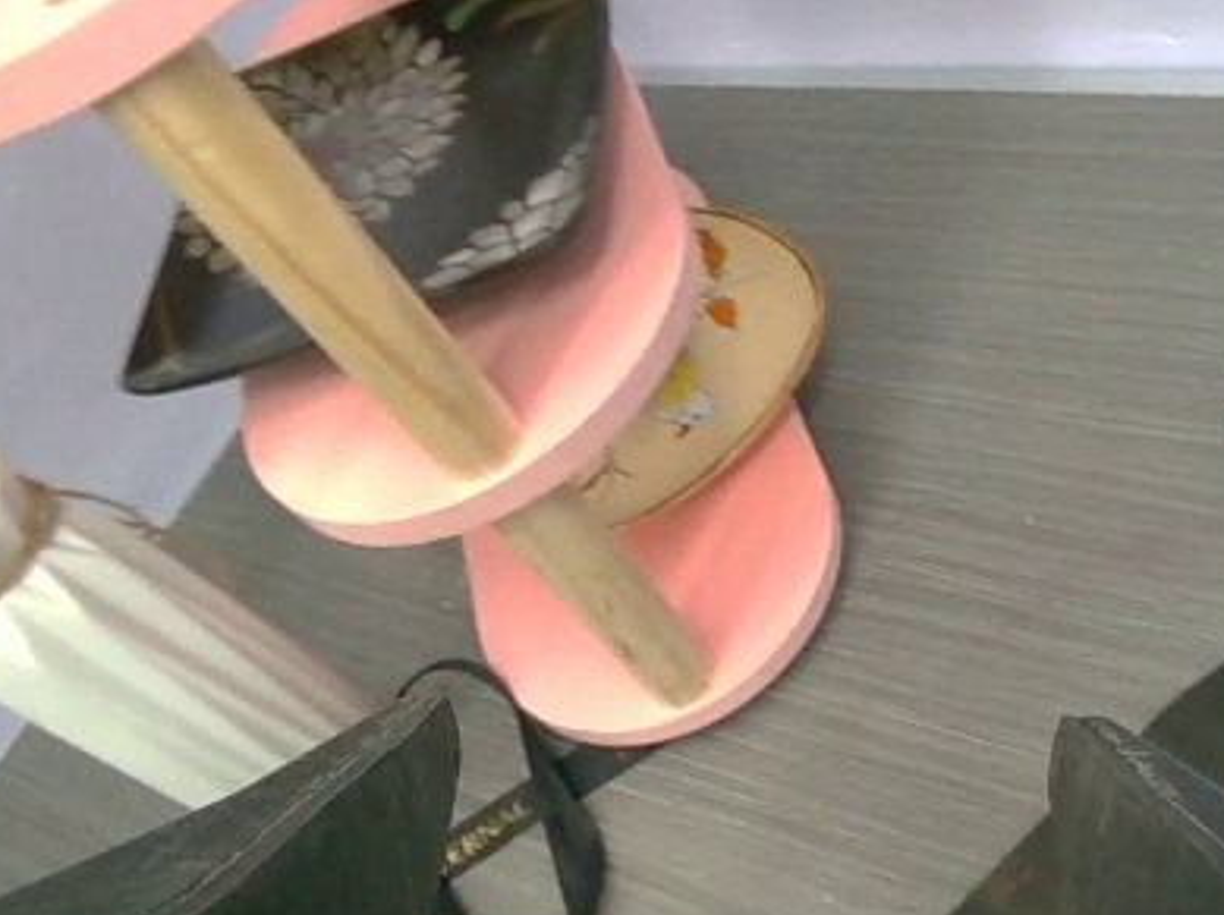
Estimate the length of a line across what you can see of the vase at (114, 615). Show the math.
Physical size ≈ 7.8 cm
Edge pixels: (43, 729), (158, 545)
Apparent size = √((158 - 43)² + (729 - 545)²) = 217 px
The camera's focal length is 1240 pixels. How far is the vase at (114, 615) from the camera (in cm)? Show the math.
Distance = focal length · physical size / apparent size = 1240 · 7.8 / 217 = 44.6 cm
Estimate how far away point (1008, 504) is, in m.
0.538
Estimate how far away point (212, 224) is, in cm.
29.9
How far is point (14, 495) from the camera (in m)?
0.415
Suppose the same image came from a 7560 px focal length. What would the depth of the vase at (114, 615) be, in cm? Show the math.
Distance = focal length · physical size / apparent size = 7560 · 7.8 / 217 = 271.7 cm
